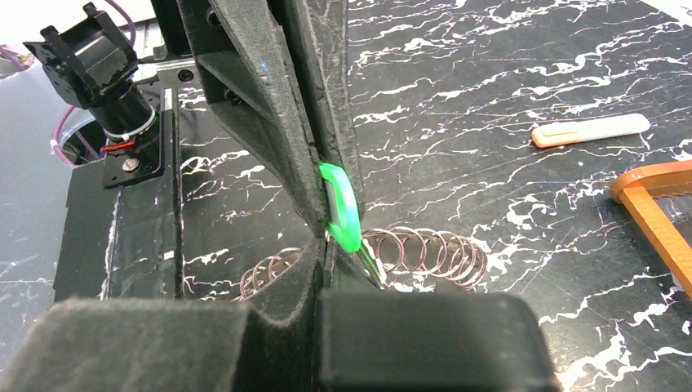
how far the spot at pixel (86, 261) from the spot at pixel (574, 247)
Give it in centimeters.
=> approx 46.6 cm
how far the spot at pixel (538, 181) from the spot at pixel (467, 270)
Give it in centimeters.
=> approx 12.8 cm
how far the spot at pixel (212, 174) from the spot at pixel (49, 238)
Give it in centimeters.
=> approx 18.3 cm
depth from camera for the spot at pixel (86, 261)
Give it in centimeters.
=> About 35.4 cm from the camera.
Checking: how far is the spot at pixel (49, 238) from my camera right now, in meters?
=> Approximately 0.378 m.
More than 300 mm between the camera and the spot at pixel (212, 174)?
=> Yes
